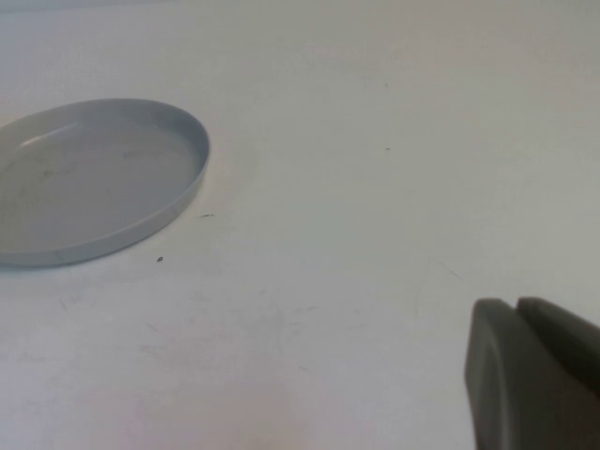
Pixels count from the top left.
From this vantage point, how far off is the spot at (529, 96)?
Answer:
46.8 centimeters
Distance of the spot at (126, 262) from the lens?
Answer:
33.1 centimeters
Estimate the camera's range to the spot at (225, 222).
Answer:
35.6 centimeters
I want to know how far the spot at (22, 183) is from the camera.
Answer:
39.4 centimeters
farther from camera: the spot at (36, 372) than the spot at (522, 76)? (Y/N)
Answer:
N
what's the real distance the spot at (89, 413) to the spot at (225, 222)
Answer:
14.2 centimeters
